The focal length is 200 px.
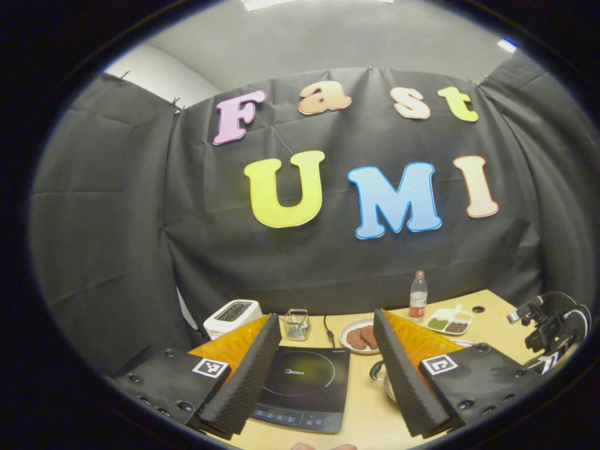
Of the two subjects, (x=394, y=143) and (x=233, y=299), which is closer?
(x=394, y=143)

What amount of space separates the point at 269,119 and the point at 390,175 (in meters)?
0.620

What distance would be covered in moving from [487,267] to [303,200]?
0.929m

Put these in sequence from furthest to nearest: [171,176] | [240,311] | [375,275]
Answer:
[171,176]
[375,275]
[240,311]

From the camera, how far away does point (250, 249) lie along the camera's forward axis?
836mm

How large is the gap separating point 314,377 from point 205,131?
1276 millimetres

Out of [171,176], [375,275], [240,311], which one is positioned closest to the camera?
[240,311]

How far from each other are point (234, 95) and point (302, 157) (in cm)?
66.0

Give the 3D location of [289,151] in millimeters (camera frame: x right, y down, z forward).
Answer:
(-52, -353, 797)

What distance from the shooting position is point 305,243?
78.1cm

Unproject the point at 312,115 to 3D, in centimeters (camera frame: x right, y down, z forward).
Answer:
(4.3, -55.1, 76.2)

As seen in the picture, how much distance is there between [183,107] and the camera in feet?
3.297

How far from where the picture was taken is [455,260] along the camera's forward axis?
25.38 inches

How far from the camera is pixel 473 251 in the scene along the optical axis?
2.026 feet

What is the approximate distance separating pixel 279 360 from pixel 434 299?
70.1cm

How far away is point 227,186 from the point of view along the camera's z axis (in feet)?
2.785

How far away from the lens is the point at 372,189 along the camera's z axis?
0.711m

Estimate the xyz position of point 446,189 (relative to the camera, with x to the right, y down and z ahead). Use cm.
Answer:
(58.2, -16.9, 63.4)

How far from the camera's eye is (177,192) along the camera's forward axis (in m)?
0.922

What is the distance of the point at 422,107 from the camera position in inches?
25.54

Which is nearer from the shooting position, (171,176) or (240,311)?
(240,311)

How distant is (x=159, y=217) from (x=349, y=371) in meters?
1.158

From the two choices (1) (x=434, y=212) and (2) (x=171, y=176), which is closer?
(1) (x=434, y=212)
